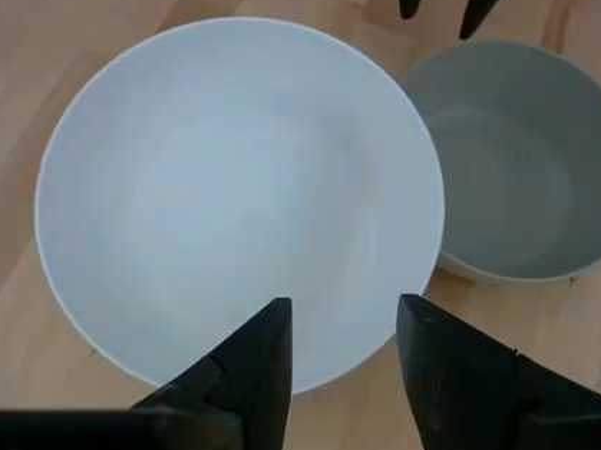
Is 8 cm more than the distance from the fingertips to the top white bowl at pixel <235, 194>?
no

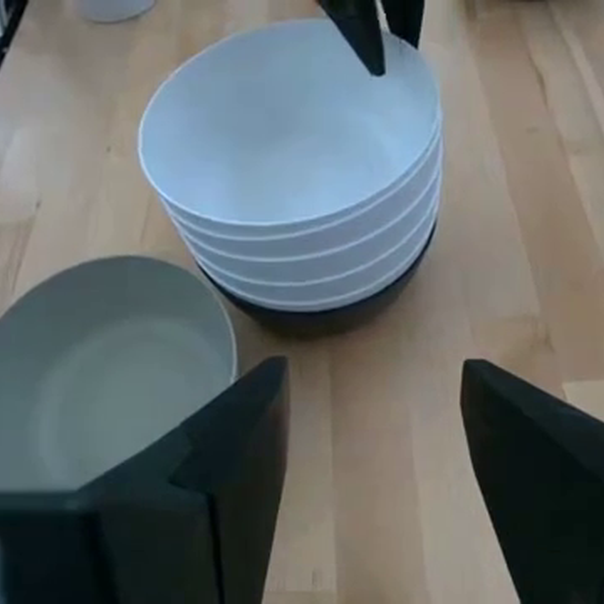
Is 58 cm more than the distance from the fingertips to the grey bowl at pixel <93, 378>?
yes

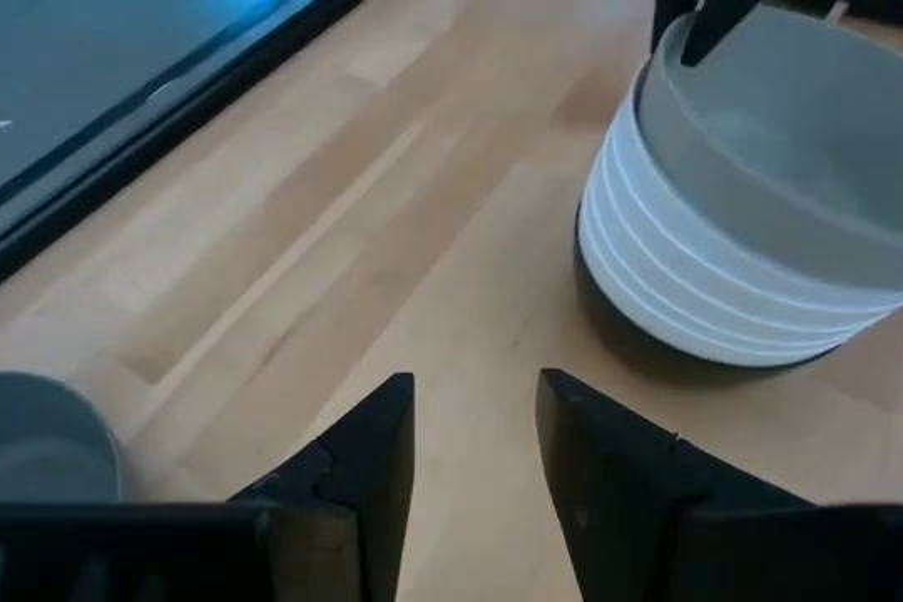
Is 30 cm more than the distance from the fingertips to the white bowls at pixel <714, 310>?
yes

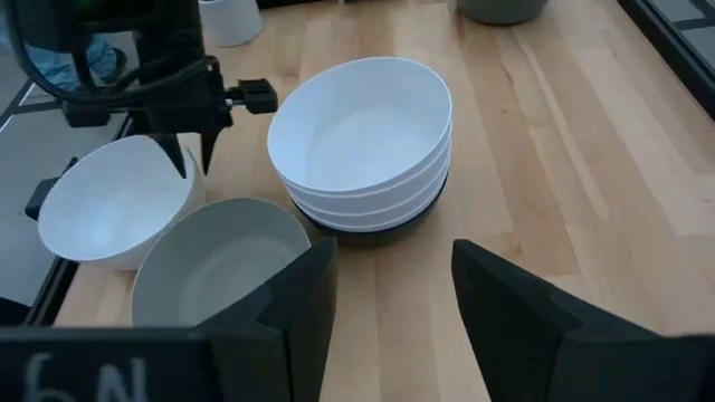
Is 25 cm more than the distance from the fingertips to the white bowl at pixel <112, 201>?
no

